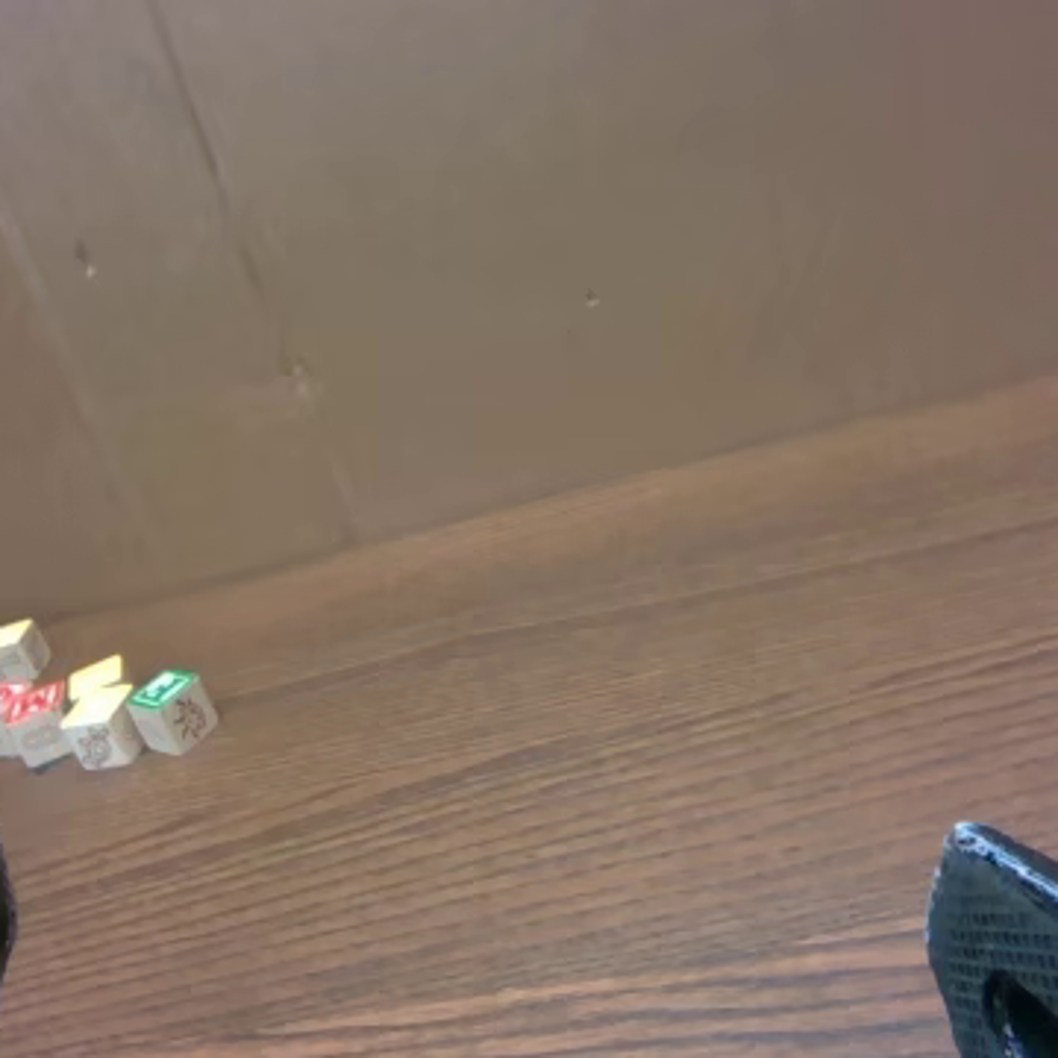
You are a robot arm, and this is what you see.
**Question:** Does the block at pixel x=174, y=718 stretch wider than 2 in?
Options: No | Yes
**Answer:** No

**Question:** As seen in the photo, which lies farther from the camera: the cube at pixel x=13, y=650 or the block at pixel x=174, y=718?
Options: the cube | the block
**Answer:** the cube

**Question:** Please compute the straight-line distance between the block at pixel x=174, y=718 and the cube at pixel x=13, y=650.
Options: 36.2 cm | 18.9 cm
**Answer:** 18.9 cm

